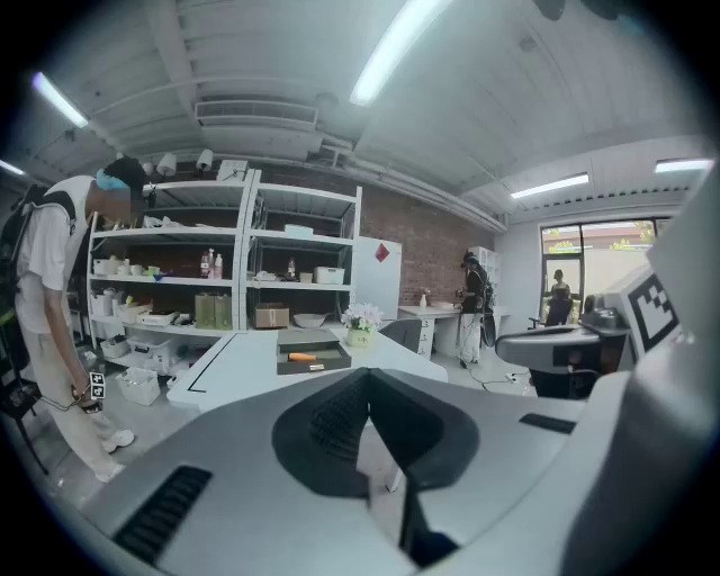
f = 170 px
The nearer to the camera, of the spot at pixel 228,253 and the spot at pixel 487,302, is the spot at pixel 228,253.
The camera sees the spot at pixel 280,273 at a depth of 1.41 m.
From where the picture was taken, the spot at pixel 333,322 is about 1.82 m away.
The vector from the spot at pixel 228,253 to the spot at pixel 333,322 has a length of 1.44 m.
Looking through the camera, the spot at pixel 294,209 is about 1.80 m away.
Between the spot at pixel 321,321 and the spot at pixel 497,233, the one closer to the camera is the spot at pixel 321,321.
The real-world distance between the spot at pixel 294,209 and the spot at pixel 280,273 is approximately 0.88 m.
